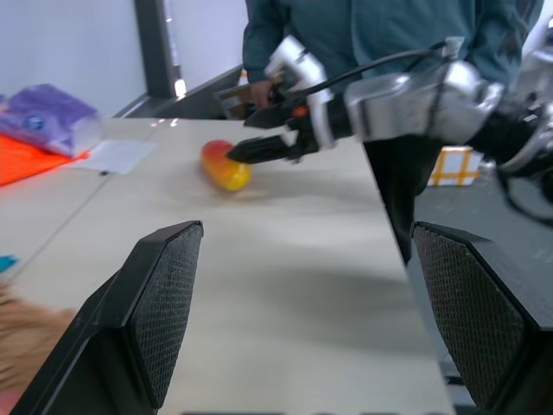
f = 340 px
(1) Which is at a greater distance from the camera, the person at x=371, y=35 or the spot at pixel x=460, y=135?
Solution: the person at x=371, y=35
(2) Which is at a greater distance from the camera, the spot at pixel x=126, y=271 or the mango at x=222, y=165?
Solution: the mango at x=222, y=165
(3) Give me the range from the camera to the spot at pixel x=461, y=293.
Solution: approx. 7.6 cm
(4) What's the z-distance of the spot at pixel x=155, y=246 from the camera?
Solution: approx. 7.5 cm
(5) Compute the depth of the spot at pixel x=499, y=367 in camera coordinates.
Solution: approx. 6.5 cm
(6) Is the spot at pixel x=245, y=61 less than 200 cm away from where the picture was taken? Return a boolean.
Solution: true
